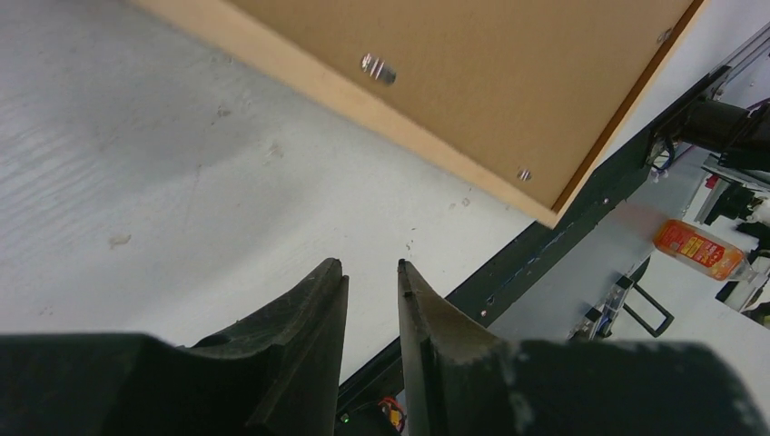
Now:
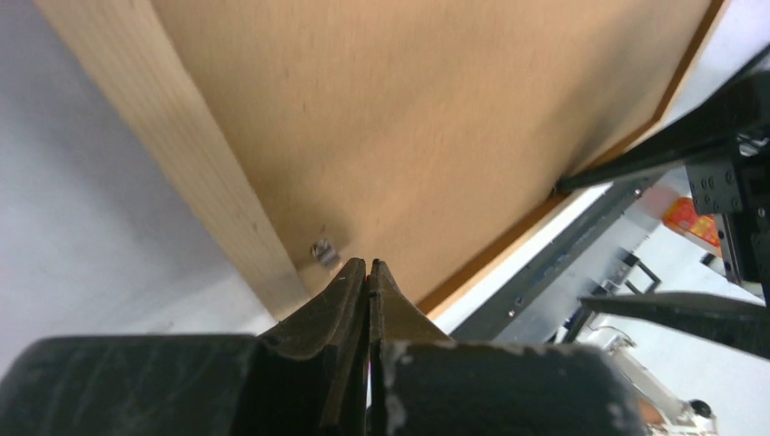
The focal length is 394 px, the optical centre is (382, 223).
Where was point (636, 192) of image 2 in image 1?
[606, 201]
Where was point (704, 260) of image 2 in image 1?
[718, 295]
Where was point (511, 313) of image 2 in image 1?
[484, 313]
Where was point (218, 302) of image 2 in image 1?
[172, 225]
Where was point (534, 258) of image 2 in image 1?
[499, 255]
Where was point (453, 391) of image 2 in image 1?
on the gripper
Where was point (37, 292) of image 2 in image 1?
[25, 180]
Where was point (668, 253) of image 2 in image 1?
[680, 289]
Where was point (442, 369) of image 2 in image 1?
on the gripper
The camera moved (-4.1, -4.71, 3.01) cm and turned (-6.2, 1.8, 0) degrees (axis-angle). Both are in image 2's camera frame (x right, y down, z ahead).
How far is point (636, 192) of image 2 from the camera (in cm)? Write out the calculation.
In image 1: (606, 201)
Lens distortion: small
With the camera's turn undone = (606, 201) rotated by (6.2, -1.8, 0) degrees = (592, 159)
Shift in x = 592 - 636 = -44 px
Pixels from centre = 592 - 382 = 210 px
Depth = (focal length * move right - pixels from centre * move ahead) / shift = (394 * (-4.1) - 210 * 3.01) / (-44) = (-1615.4 - 632.1) / (-44) = -2247.5 / (-44) = 51.1 cm
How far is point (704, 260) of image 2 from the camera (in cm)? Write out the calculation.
In image 1: (718, 295)
Lens distortion: small
With the camera's turn undone = (718, 295) rotated by (6.2, -1.8, 0) degrees = (693, 250)
Shift in x = 693 - 704 = -11 px
Pixels from centre = 693 - 382 = 311 px
Depth = (focal length * move right - pixels from centre * move ahead) / shift = (394 * (-4.1) - 311 * 3.01) / (-11) = (-1615.4 - 936.11) / (-11) = -2551.51 / (-11) = 232.0 cm
